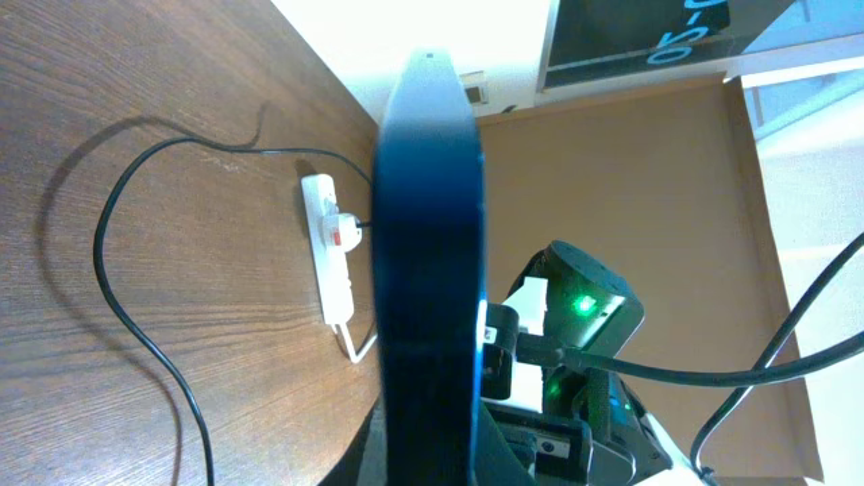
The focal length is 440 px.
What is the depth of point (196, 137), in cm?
38.9
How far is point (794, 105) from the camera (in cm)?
155.1
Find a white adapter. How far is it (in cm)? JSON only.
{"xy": [334, 231], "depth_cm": 57.3}
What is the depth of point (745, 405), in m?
0.86
